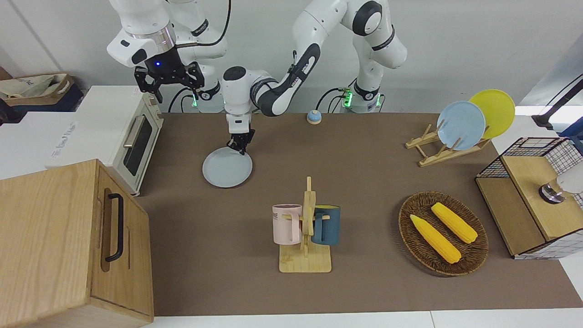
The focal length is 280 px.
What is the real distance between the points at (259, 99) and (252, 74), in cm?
8.5
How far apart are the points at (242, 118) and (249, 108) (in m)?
0.04
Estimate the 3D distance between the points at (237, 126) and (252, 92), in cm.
11.8
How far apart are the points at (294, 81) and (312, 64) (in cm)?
7.6
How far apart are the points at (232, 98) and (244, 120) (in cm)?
8.7
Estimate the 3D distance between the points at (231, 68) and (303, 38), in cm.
23.3
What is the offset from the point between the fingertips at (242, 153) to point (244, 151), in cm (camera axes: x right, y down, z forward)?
0.9, -0.7, -1.3
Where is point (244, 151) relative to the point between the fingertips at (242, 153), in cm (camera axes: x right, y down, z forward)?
1.2, -1.0, -1.6
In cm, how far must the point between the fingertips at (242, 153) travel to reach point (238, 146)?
5.3
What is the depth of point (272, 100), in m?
0.83
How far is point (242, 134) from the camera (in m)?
0.98
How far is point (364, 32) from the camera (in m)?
0.88
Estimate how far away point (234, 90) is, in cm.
83.6
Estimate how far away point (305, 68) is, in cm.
83.6
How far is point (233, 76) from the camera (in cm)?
82.0
